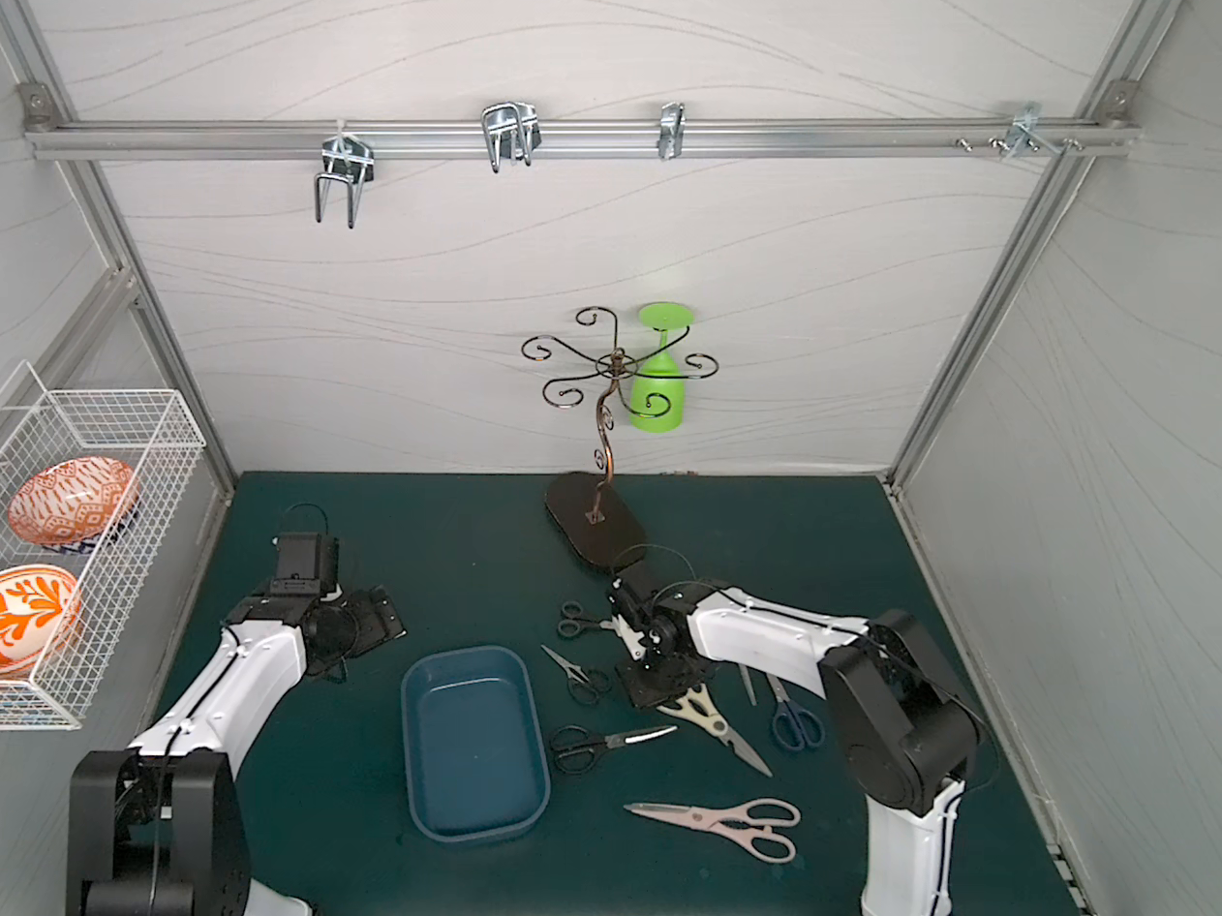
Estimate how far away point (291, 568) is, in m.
0.708
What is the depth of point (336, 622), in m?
0.754
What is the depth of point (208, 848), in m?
0.436
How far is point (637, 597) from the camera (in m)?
0.802
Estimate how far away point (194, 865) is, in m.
0.436
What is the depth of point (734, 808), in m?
0.869
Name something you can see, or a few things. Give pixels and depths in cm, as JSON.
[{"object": "pink handled scissors", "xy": [769, 839], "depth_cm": 84.6}]
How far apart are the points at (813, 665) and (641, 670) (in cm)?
34.1
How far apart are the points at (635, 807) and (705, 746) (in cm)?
12.7
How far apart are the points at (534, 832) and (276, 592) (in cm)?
42.3
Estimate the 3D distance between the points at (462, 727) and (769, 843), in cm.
40.4
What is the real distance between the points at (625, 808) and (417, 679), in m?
0.307
